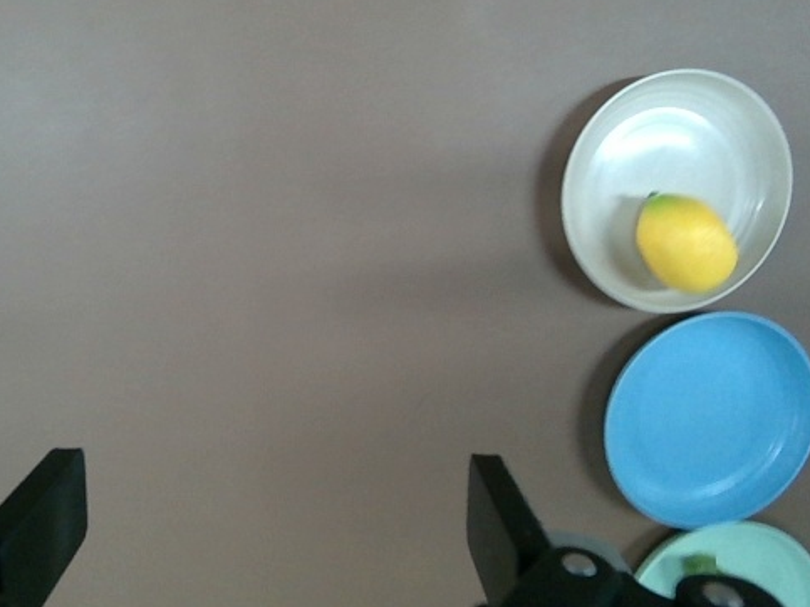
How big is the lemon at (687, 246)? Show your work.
True span ≈ 8.6 cm
Endpoints: (652, 194), (715, 288)
Apparent span = √((715 - 652)² + (288 - 194)²) = 113 px
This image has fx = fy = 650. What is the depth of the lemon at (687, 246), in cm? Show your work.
Depth = focal length × true span / apparent span = 650 × 8.6 / 113 = 49.5 cm
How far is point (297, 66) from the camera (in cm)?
51.0
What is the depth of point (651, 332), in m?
0.571
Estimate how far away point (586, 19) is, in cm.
52.4
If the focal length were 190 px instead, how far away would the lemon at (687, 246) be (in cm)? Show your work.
Depth = focal length × true span / apparent span = 190 × 8.6 / 113 = 14.5 cm
